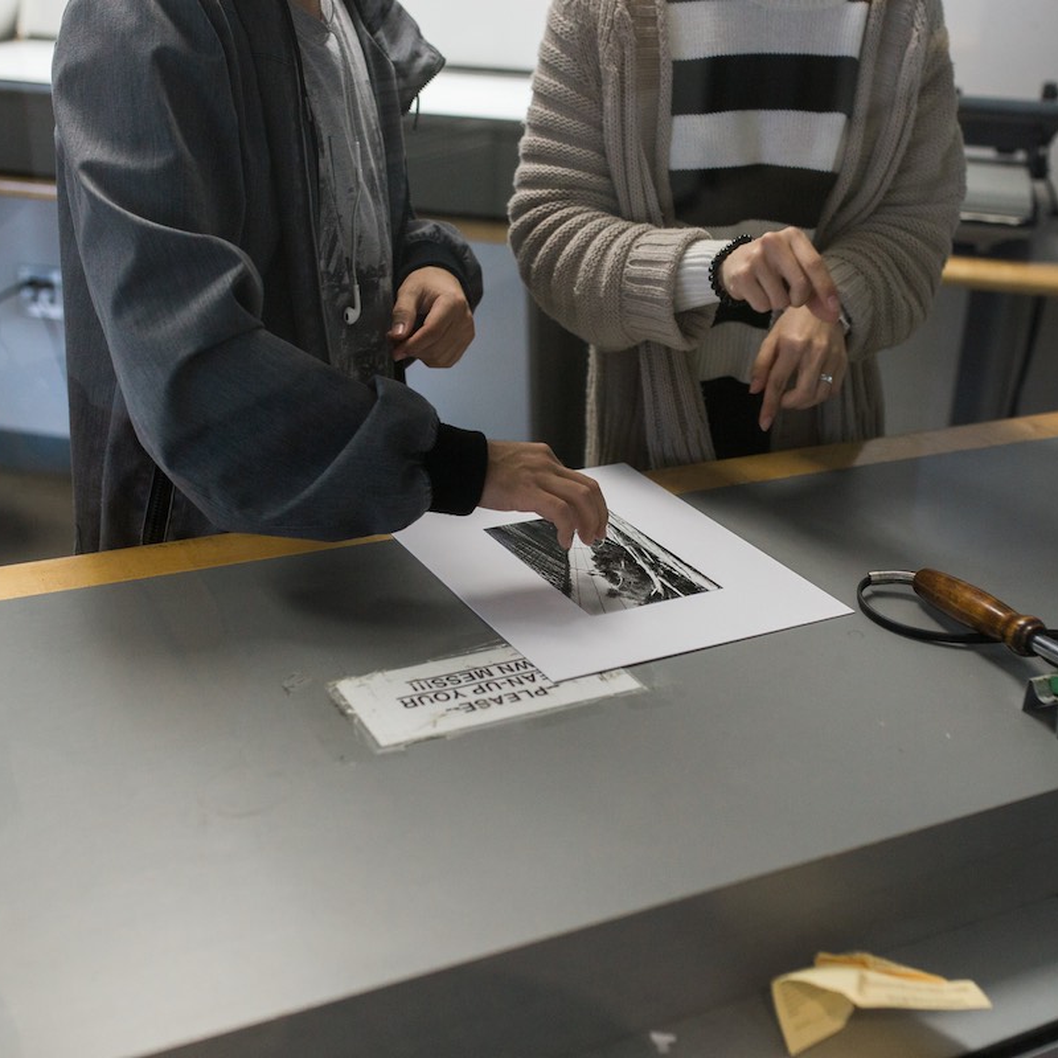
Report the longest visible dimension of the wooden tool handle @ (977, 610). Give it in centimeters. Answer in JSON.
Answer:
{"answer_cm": 12}
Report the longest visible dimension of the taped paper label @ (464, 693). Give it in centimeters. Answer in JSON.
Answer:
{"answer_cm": 26}
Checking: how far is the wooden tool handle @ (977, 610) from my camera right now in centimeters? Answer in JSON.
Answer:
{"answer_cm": 171}
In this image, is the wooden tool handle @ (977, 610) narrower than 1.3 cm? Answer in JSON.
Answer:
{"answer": false}
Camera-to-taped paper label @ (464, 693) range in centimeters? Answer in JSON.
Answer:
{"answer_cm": 160}
